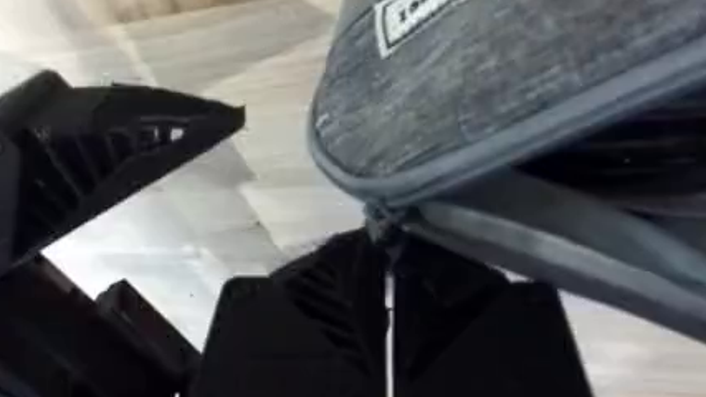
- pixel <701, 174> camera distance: 18.2 cm.
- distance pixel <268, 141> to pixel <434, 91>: 14.1 cm.
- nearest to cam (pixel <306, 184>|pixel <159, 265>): Pixel <306, 184>.
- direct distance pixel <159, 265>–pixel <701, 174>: 30.0 cm.
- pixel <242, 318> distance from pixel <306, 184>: 15.7 cm.
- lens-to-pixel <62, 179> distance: 18.0 cm.
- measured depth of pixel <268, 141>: 28.5 cm.
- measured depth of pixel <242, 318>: 14.0 cm.
